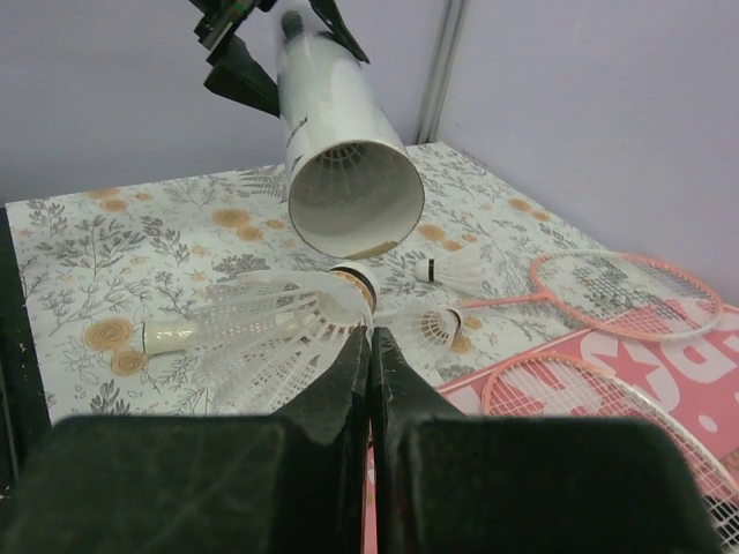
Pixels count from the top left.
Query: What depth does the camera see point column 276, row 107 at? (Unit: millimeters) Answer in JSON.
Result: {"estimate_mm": 332}
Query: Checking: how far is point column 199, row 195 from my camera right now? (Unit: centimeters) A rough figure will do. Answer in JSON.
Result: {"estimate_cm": 60}
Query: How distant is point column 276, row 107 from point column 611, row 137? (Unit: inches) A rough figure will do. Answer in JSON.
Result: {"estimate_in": 20}
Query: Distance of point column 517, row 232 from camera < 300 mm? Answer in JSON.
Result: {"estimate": false}
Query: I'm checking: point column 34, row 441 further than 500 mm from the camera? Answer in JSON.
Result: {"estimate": false}
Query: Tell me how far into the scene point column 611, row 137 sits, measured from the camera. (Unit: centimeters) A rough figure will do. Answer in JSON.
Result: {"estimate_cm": 64}
